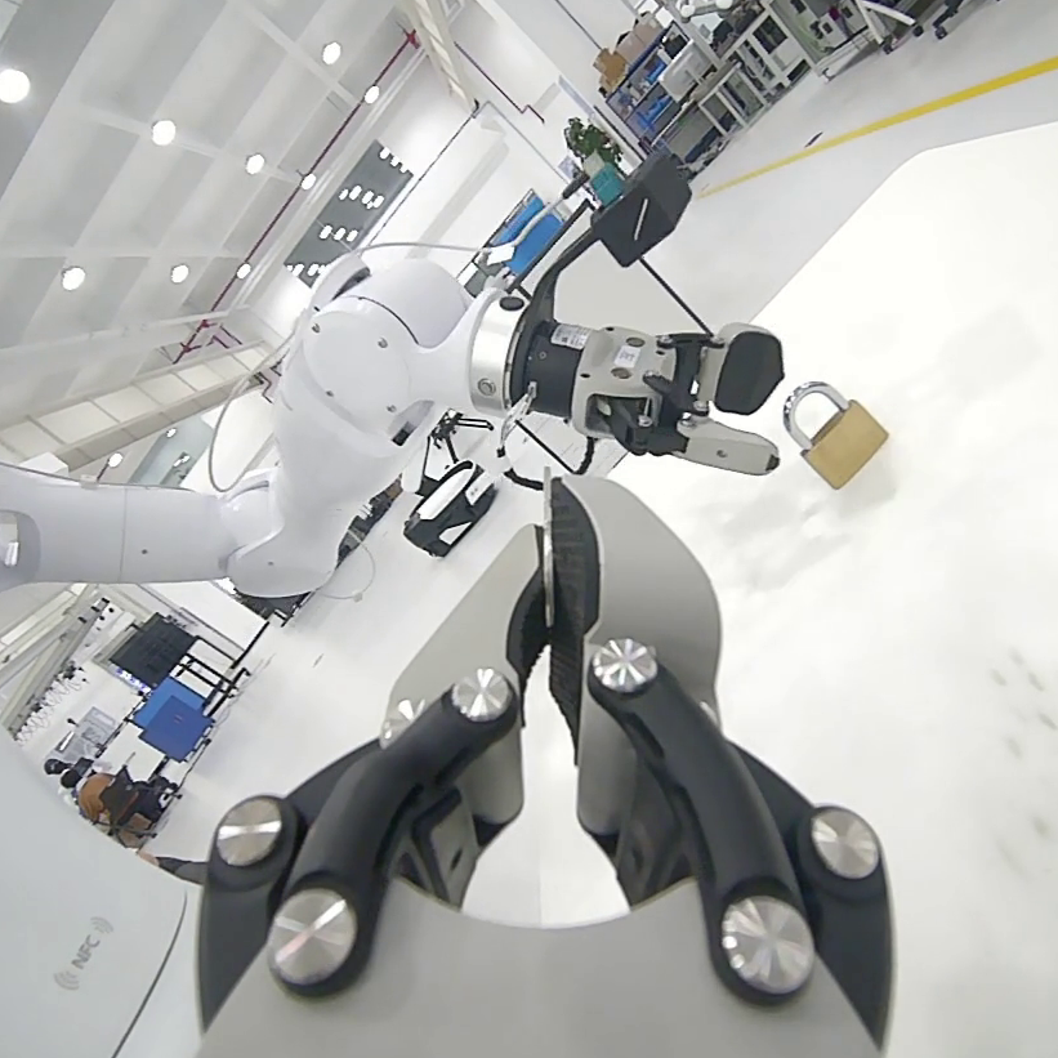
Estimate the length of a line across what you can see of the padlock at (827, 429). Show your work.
Real size: about 4.1 cm
Edges: (803, 454), (855, 402)
Size in pixels = sqrt((855 - 803)^2 + (454 - 402)^2) = 74 px
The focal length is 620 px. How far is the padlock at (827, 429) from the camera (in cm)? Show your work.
Depth = focal length * real size / size in pixels = 620 * 4.1 / 74 = 34.4 cm
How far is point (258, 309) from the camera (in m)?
6.015
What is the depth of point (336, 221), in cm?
589.5
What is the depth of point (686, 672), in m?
0.090
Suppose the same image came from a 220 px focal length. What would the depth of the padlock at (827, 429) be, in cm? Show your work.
Depth = focal length * real size / size in pixels = 220 * 4.1 / 74 = 12.2 cm
